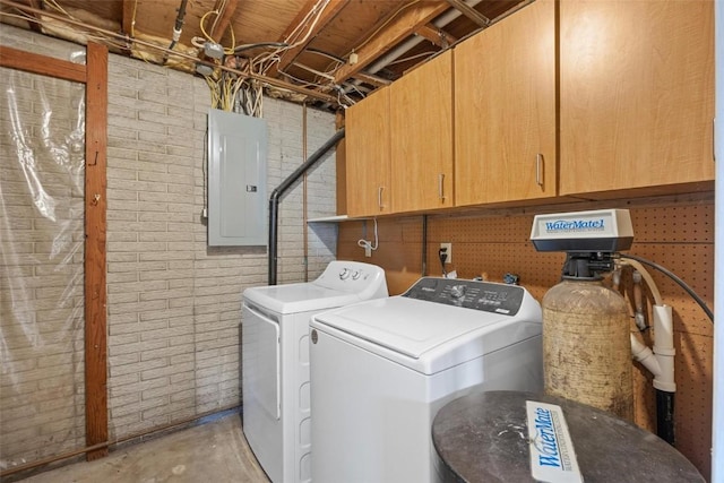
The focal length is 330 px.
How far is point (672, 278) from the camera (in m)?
1.153
